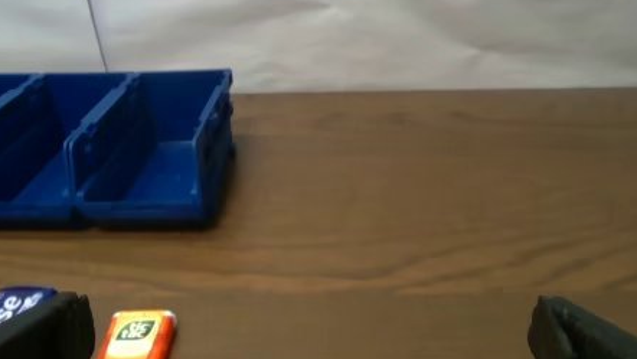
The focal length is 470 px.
Which is the closer of the two, the tray at x=146, y=183 or the orange box at x=131, y=353?
a: the orange box b: the tray
a
Identify whichever of the spot at pixel x=402, y=283 and the spot at pixel x=226, y=146 lies farther from the camera.
a: the spot at pixel x=402, y=283 b: the spot at pixel x=226, y=146
b
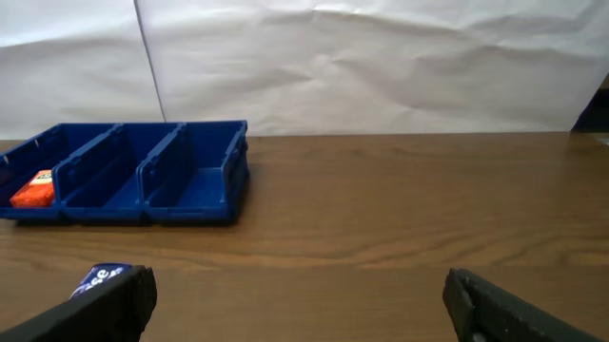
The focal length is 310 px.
Which is the closer of the two, the white backdrop at x=382, y=66 or the spot at pixel x=108, y=266?
a: the white backdrop at x=382, y=66 b: the spot at pixel x=108, y=266
b
Identify whichever of the spot at pixel x=186, y=249 and the spot at pixel x=268, y=57 lies farther from the camera.
a: the spot at pixel x=186, y=249 b: the spot at pixel x=268, y=57
b
